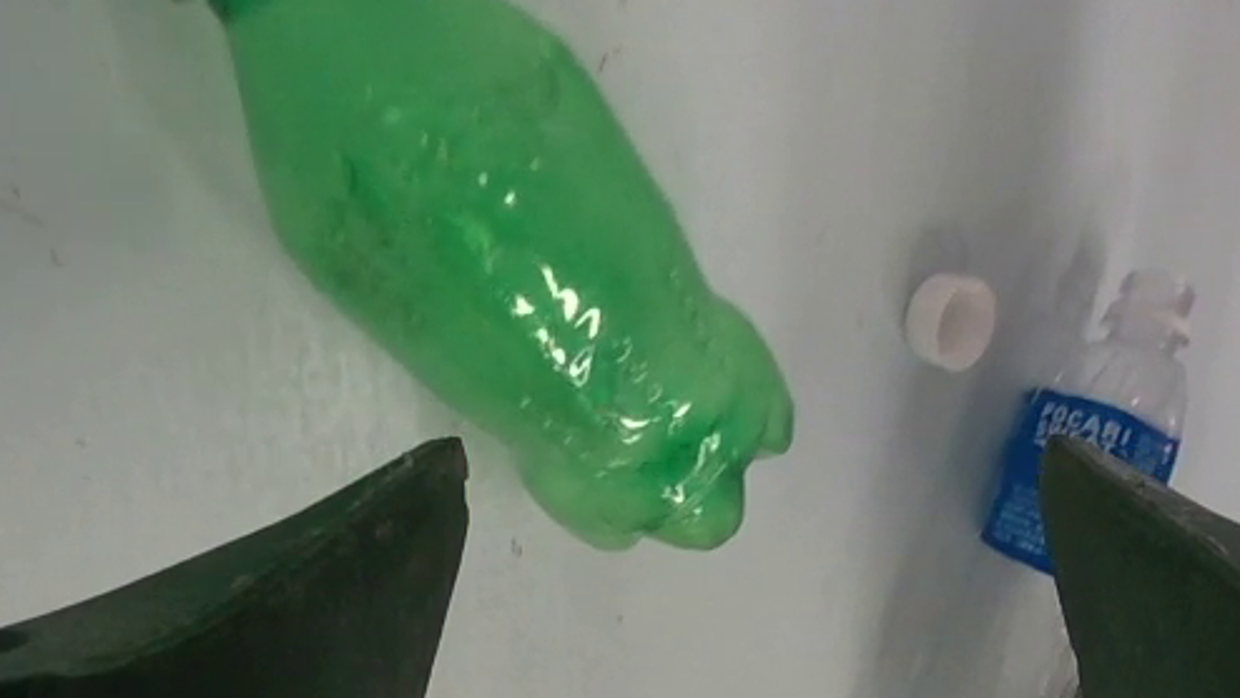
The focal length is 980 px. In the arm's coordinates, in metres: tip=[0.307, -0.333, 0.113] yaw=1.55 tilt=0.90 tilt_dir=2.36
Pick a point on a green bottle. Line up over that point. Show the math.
Green bottle: pixel (478, 234)
Going straight down, the gripper lands at: (587, 386)
Gap right in the picture ≈ -0.018 m
Gap up in the picture ≈ 0.031 m
Picture right, in the arm's axes = (cos(yaw), sin(yaw)) = (cos(1.55), sin(1.55)) = (0.021, 1.000)
Picture up, in the arm's axes = (-sin(yaw), cos(yaw)) = (-1.000, 0.021)
Move = gap right × picture right + gap up × picture up = -0.018 × (0.021, 1.000) + 0.031 × (-1.000, 0.021) = (-0.031, -0.017) m
New position = tip + move = (0.307, -0.333) + (-0.031, -0.017) = (0.276, -0.350) m
Distance to move = √((-0.031)² + (-0.017)²) = 0.035 m
Lined up to begin with (within 0.02 m)? 0.035 ≥ 0.02, so no
